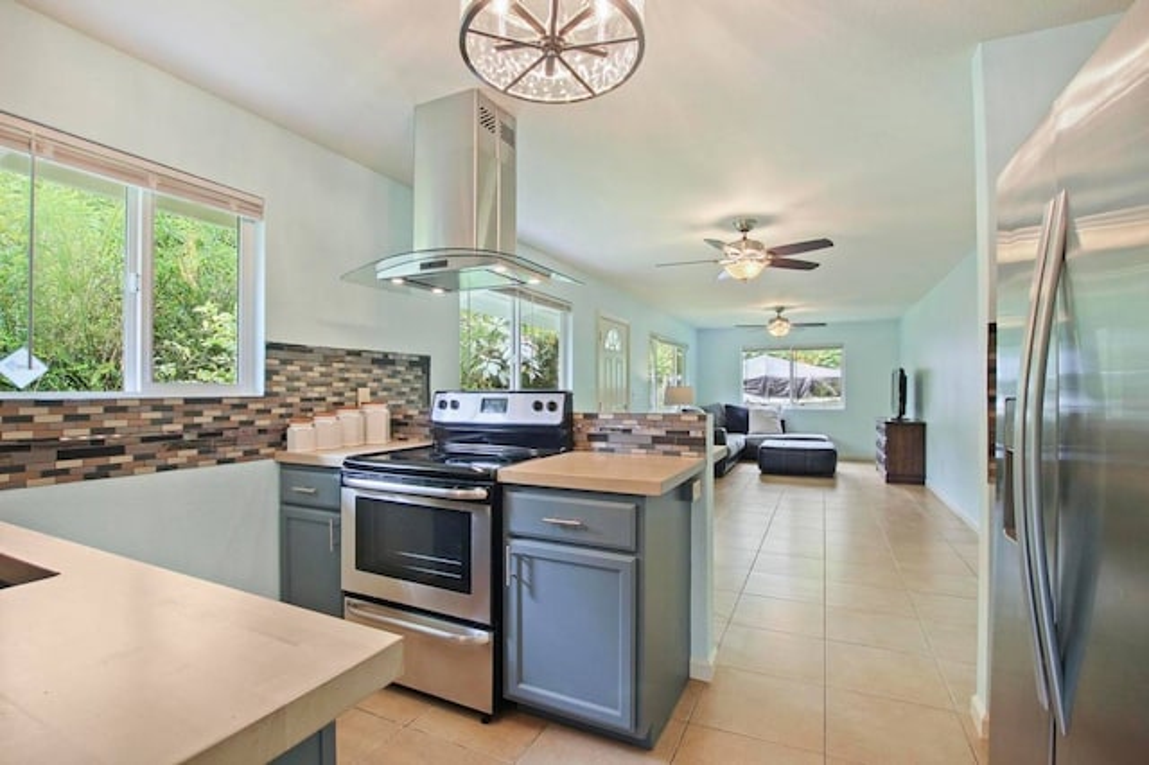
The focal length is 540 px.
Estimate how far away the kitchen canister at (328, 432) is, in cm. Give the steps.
Edges: (328, 413), (328, 450)
Actual span ≈ 17.3 cm
Span in the image = 450 - 413 = 37 px
Distance = focal length * actual span / span in the image = 540 * 17.3 / 37 = 252.5 cm
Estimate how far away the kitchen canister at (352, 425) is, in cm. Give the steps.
Edges: (350, 408), (350, 446)
Actual span ≈ 19.1 cm
Span in the image = 446 - 408 = 38 px
Distance = focal length * actual span / span in the image = 540 * 19.1 / 38 = 271.4 cm
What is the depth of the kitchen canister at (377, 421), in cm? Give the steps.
Edges: (376, 403), (376, 444)
Actual span ≈ 21.1 cm
Span in the image = 444 - 403 = 41 px
Distance = focal length * actual span / span in the image = 540 * 21.1 / 41 = 277.9 cm
